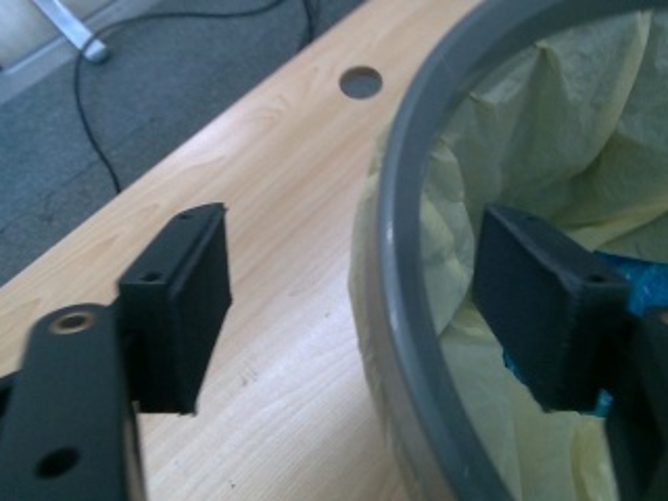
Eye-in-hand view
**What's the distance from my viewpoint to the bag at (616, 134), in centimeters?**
21.1 centimeters.

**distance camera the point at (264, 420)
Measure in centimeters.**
37.4 centimeters.

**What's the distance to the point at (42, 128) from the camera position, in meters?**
1.333 meters.

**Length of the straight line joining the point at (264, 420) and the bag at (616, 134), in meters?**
0.317 meters.

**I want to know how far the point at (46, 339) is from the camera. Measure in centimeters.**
6.9 centimeters.

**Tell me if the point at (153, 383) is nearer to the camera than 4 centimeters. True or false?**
False.

